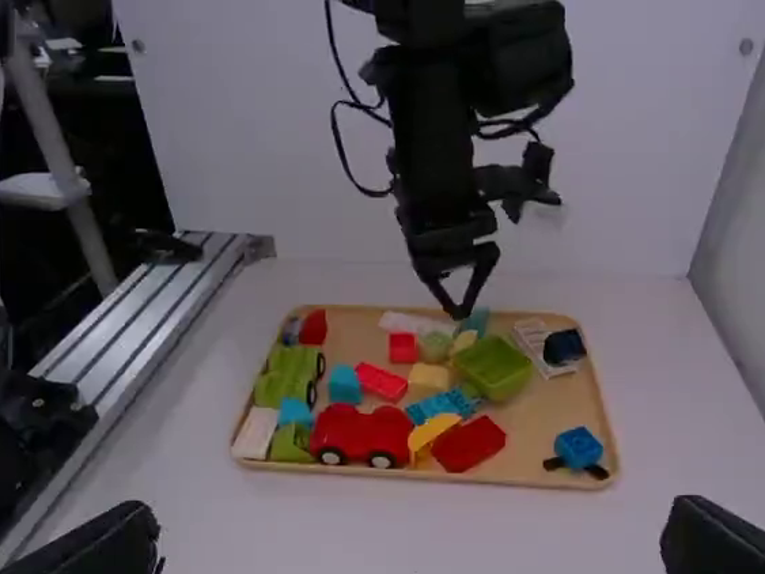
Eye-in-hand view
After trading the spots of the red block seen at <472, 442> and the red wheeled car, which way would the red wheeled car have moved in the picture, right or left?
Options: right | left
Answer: right
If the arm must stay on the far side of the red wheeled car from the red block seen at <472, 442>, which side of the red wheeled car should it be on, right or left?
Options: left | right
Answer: left
